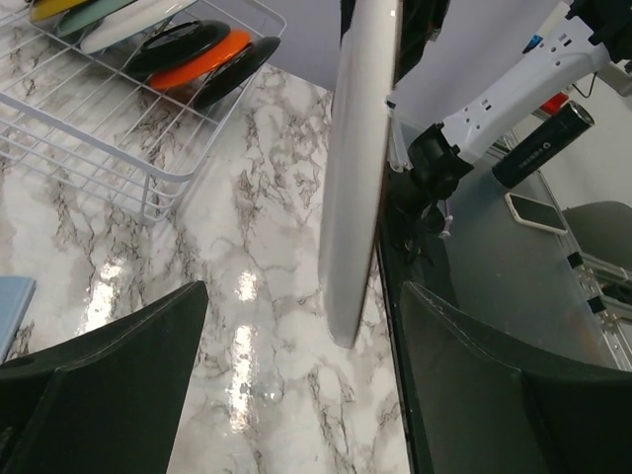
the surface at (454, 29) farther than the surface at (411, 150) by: 16 centimetres
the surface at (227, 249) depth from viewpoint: 45 centimetres
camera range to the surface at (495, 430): 7 centimetres
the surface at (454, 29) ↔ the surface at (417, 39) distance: 58 centimetres
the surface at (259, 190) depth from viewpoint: 53 centimetres
